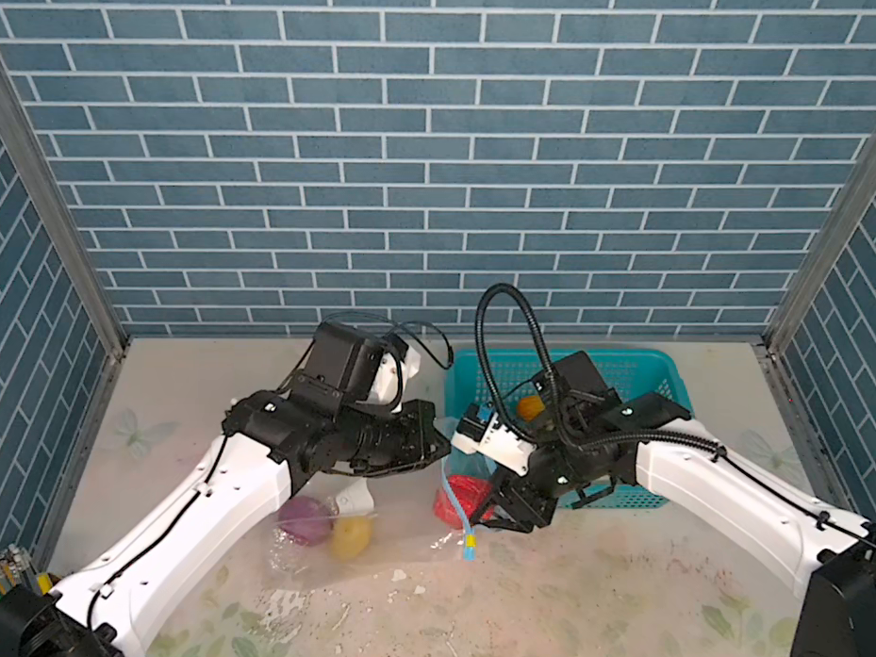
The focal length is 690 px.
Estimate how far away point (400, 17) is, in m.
0.849
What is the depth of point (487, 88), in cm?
92.0
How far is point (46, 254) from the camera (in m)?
1.067
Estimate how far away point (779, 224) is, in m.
1.090
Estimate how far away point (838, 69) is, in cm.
90.7
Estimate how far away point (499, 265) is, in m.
1.150
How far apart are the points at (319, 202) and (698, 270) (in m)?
0.634
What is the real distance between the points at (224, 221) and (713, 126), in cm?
73.1
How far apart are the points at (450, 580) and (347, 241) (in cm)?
54.9
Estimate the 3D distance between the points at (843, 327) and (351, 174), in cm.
80.0
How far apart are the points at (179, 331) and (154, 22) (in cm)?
54.1
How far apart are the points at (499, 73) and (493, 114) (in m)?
0.055
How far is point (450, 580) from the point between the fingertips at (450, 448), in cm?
25.1
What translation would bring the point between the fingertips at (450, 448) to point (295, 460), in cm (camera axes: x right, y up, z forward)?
-13.3, 0.6, -23.5
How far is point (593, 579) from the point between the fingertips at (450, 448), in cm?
32.6
